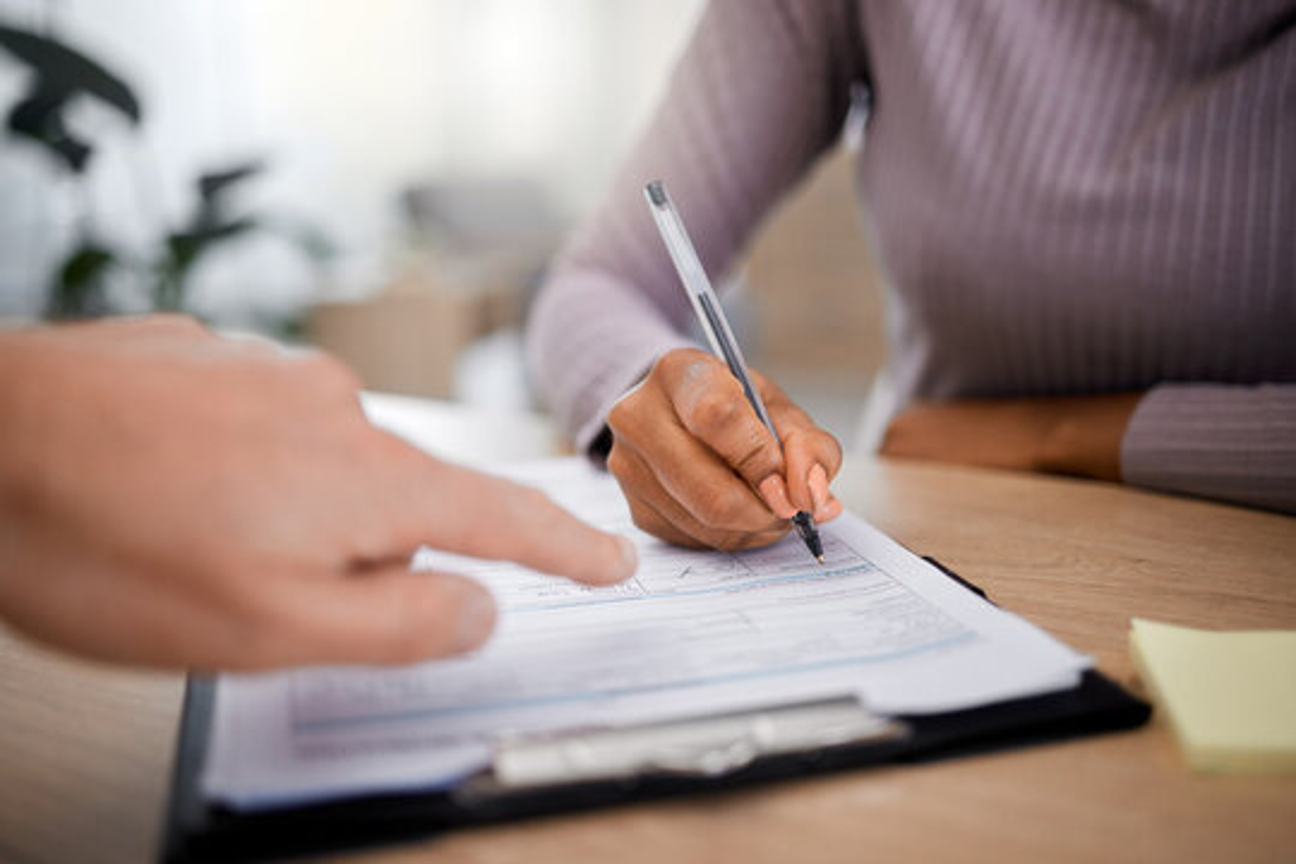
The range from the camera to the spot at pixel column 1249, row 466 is 19 inches.
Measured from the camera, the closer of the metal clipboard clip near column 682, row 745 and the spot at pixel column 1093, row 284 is the metal clipboard clip near column 682, row 745.
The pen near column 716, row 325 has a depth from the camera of 17 inches.
